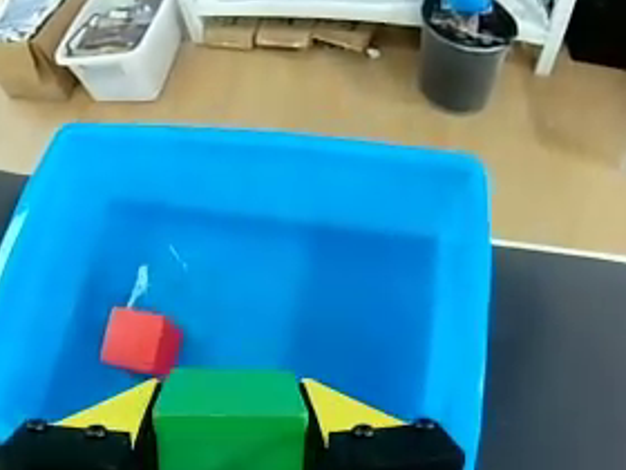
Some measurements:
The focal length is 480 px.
Q1. If both were the same real size, which would look smaller in the photo: the green cube @ [229, 430] or the red cube @ [139, 341]?
A1. the red cube

Q2. Would the left arm have the shorter reach to the red cube @ [139, 341], if arms stood at the photo's left and right edges?
A2. yes

